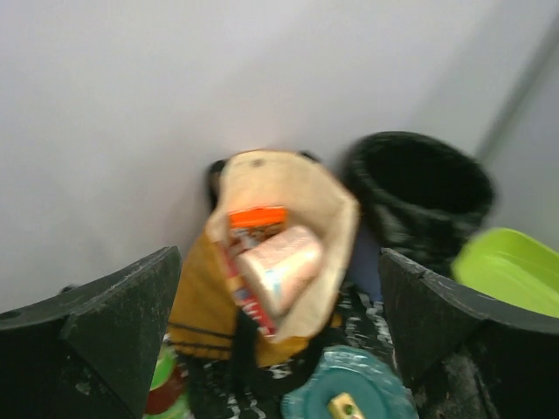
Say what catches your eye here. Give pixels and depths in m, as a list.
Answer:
- blurred bag (279, 253): 0.503 m
- bin (420, 187): 0.715 m

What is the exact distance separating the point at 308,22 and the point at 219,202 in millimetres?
267

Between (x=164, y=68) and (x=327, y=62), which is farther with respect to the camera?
(x=327, y=62)

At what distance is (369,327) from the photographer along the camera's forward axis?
2.162 feet

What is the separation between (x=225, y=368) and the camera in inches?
22.47

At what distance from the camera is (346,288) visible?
72.2 centimetres

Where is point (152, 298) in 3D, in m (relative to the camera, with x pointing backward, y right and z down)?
(-0.119, -0.045, 0.030)

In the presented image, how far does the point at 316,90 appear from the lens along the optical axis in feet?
1.73

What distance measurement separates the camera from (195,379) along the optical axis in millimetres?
554

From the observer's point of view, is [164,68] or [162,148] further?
[162,148]

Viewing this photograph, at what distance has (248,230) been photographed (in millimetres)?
603

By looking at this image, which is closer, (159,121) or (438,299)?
(438,299)

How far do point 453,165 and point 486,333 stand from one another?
2.170 ft

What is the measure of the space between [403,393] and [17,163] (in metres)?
0.64

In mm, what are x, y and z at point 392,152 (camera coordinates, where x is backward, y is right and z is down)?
(-680, 224, -121)

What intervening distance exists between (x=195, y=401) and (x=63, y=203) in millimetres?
355

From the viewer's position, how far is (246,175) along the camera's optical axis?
1.834ft

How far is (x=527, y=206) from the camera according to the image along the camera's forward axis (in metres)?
0.81
